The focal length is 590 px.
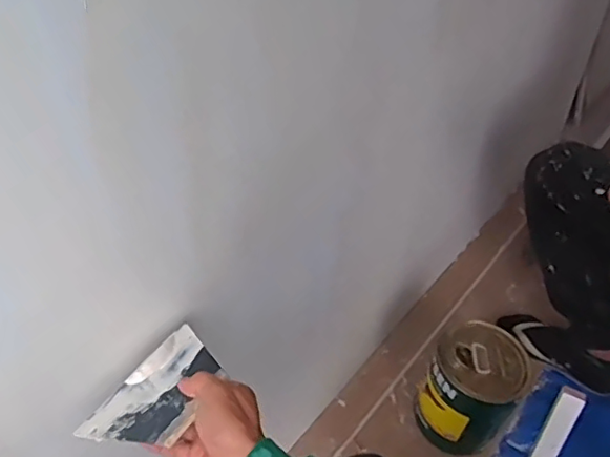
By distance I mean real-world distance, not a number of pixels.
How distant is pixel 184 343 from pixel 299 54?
34.2cm

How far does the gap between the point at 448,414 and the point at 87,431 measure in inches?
28.45

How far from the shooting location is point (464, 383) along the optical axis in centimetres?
102.9

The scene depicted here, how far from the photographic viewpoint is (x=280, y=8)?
2.067 feet

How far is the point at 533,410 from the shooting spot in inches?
49.31

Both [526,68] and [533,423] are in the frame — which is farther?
[526,68]

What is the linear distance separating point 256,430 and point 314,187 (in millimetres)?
398

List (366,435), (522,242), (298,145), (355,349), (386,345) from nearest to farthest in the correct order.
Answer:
(298,145)
(355,349)
(366,435)
(386,345)
(522,242)

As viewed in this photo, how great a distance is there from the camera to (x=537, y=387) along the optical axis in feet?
4.165

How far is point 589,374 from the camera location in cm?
125.0

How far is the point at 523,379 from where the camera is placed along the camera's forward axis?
1.050 meters

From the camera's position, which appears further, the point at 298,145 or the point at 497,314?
the point at 497,314

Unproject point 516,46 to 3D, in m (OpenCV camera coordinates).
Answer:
(0.445, -0.383, 1.263)

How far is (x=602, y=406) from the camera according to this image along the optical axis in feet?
4.079

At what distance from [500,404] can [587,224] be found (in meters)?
0.362

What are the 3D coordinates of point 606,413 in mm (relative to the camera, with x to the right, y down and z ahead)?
(612, 375, 1235)

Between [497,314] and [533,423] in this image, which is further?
[497,314]

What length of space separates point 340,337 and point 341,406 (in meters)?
0.263

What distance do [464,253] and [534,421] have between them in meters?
0.430

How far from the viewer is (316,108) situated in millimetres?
733

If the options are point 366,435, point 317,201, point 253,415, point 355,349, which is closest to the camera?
point 253,415

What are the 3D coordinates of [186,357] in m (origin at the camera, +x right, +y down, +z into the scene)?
(-0.116, 0.126, 0.580)

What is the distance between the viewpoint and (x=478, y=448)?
114.5cm
